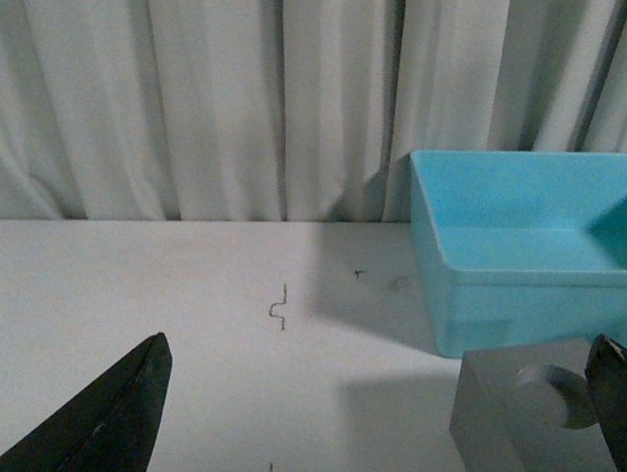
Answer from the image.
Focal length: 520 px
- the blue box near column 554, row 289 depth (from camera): 399 mm
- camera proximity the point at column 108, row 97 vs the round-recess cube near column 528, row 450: the round-recess cube near column 528, row 450
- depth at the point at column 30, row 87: 563 mm
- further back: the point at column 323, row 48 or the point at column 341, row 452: the point at column 323, row 48
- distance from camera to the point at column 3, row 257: 595 mm
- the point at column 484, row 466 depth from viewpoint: 329 mm
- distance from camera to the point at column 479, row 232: 630 mm
